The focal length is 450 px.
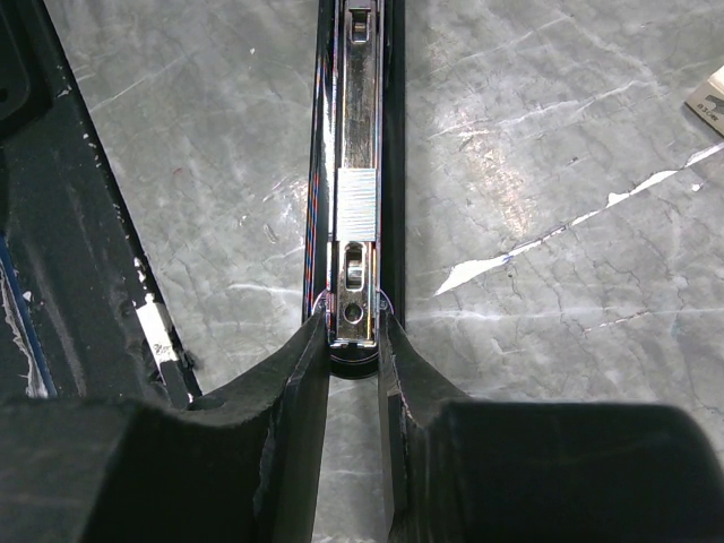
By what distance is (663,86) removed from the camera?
149mm

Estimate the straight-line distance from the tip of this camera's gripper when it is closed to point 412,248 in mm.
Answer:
36

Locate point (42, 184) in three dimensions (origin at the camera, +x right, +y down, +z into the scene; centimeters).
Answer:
(-15.0, -3.9, 20.2)

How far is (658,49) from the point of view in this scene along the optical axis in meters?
0.150

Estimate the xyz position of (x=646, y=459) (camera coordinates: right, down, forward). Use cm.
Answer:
(1.9, 1.3, 3.1)

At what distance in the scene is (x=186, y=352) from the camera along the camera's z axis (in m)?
0.181

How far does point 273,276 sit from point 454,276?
2.75 inches

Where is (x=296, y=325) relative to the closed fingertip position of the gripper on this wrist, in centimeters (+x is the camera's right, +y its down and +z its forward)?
(-2.3, 0.3, 2.2)

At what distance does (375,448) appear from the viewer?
0.530 feet

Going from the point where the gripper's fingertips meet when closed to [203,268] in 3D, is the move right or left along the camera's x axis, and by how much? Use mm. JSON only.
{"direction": "left", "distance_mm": 63}

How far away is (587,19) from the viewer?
0.156m

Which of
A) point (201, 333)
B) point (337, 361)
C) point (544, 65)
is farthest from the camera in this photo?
point (201, 333)

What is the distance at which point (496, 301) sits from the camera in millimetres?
156

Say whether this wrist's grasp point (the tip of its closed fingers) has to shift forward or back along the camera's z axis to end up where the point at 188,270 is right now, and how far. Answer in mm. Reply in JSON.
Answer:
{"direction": "forward", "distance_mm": 35}

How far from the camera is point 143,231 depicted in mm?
190

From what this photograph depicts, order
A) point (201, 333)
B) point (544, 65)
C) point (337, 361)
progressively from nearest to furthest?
point (337, 361)
point (544, 65)
point (201, 333)

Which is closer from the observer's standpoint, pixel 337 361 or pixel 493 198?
pixel 337 361

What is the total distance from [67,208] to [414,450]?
21.3cm

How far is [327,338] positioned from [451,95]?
10.1 cm

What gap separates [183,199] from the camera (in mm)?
187

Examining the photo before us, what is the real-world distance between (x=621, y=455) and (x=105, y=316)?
0.676 ft

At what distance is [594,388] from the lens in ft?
0.481

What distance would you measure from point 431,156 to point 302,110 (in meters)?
0.056

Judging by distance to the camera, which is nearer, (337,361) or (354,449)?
(337,361)

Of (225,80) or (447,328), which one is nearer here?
(447,328)

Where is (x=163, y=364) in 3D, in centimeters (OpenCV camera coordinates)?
(-8.5, 3.9, 18.2)

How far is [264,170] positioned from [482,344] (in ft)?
0.355
